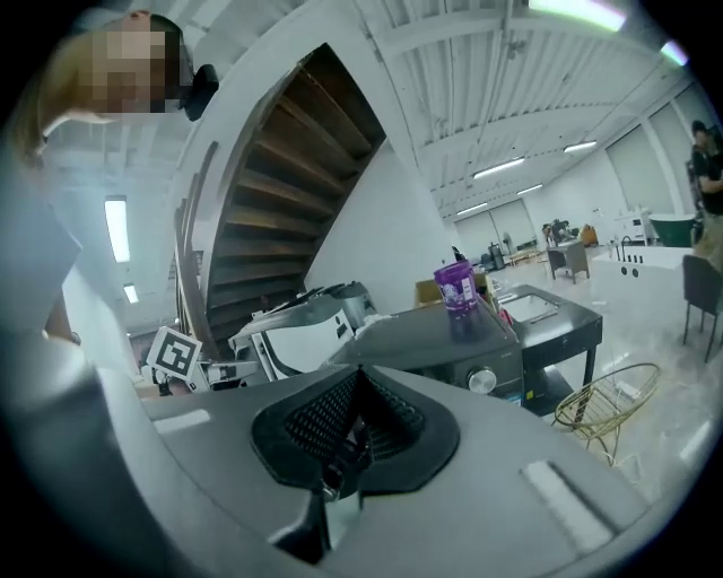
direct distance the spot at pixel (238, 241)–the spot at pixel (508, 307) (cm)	221.6
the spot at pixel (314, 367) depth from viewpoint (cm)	75.3
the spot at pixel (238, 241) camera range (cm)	122.1
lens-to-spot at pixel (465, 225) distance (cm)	503.8
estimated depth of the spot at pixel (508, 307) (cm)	106.5
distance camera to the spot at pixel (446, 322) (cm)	56.0
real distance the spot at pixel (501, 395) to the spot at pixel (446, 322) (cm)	29.8
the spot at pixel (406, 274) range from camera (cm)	178.3
